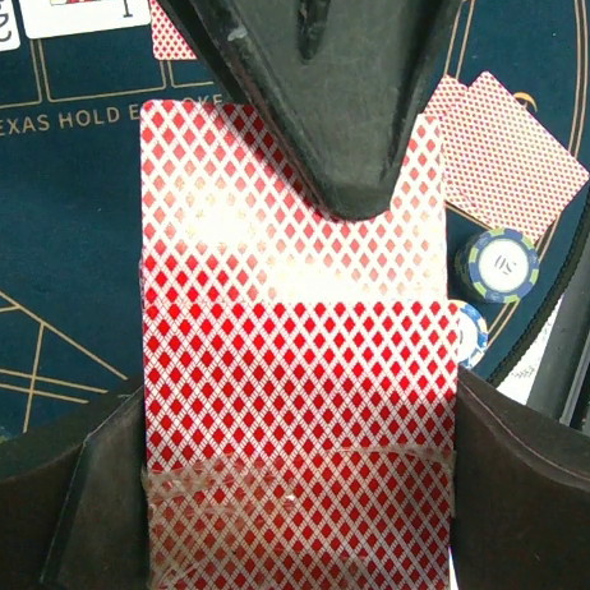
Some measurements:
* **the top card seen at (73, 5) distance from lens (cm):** 28
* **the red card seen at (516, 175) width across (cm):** 9
